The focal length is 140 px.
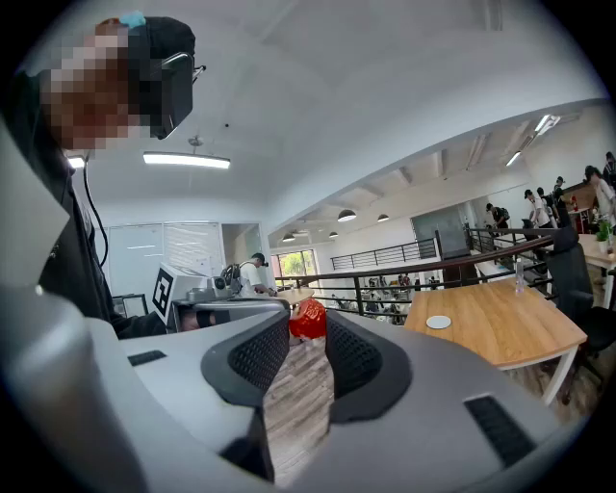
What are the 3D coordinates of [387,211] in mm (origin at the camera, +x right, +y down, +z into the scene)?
(3124, -1462, 5413)

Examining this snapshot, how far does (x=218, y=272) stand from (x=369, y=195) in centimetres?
504.6

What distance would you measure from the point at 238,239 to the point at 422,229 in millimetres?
6086

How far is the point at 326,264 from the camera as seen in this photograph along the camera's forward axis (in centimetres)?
778.7

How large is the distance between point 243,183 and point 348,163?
212.4 cm

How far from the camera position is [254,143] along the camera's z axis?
79.35 inches

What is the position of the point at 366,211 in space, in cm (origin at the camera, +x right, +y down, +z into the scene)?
(242.9, -156.3, 598.3)

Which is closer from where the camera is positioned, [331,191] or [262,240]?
[331,191]

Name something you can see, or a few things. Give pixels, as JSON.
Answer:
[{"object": "small white plate", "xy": [440, 323]}, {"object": "red strawberry", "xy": [308, 319]}, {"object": "wooden table", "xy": [500, 328]}, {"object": "black railing", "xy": [404, 280]}]

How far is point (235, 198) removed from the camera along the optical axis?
8.217ft

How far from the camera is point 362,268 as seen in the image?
22.121 ft

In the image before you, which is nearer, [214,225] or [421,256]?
[214,225]

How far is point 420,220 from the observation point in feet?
15.796

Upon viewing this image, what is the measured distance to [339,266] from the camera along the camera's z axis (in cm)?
770.1

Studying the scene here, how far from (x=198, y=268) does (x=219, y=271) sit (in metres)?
0.339

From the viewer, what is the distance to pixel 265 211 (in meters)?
2.827

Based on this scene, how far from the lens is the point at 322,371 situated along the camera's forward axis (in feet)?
3.874

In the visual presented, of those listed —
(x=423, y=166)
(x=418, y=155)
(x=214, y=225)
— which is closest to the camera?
(x=418, y=155)
